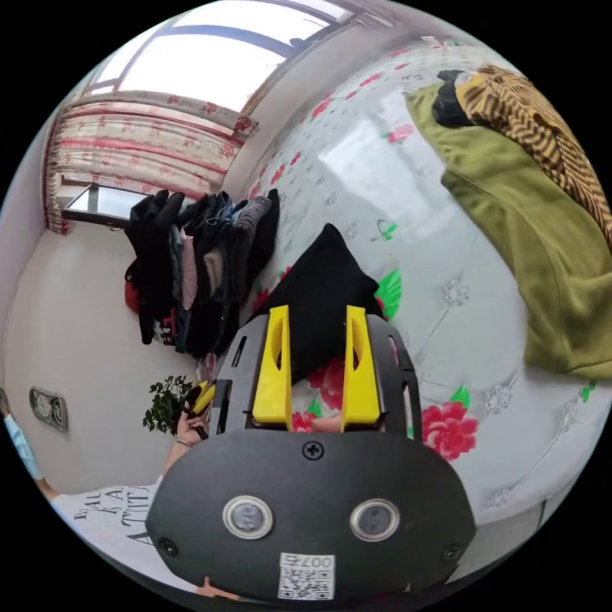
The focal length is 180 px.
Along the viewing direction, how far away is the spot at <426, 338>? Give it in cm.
19.6 cm.
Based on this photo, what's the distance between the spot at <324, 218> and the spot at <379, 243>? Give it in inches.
7.8 in.
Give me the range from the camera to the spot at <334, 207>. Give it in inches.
15.3 in.
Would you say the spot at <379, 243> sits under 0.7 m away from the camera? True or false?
True.
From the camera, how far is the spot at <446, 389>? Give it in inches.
6.4 in.
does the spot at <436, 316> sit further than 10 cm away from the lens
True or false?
True.
